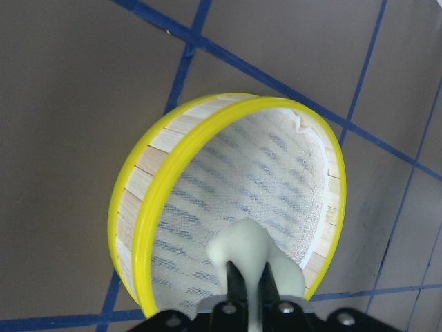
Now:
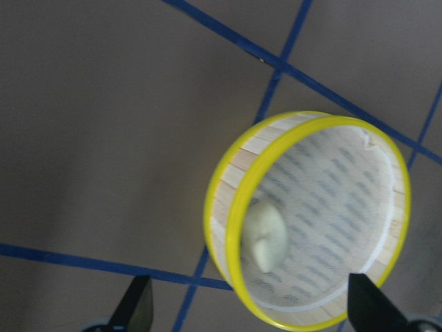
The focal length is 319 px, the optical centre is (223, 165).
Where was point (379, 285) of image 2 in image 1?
[319, 280]
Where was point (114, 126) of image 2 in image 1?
out of view
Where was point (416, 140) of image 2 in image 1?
[345, 117]
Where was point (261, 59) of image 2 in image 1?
[168, 31]
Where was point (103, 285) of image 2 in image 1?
out of view
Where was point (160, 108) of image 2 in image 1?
[28, 99]
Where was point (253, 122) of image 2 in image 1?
[165, 111]
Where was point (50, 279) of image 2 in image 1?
out of view
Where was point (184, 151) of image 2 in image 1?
[72, 155]
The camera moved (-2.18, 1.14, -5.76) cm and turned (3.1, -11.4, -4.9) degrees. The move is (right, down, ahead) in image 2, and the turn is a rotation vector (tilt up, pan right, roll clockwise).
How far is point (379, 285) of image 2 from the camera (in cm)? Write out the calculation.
Same point in image 1: (319, 280)
Lens distortion: small
Without the rotation = (319, 280) rotated by (-3.1, 11.4, 4.9) degrees = (384, 322)
Shift in y = 322 − 285 = 37 px
Pixels from centre = 322 − 165 = 157 px
Depth = (focal length × move down − pixels from centre × move ahead) ÷ shift = (319 × 1.14 − 157 × (-5.76)) ÷ 37 = (363.66 − (-904.32)) ÷ 37 = 1267.98 ÷ 37 = 34.3 cm
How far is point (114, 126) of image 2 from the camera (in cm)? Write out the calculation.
Same point in image 1: out of view, so can't triangulate
Depth by eye ≈ 26.9 cm
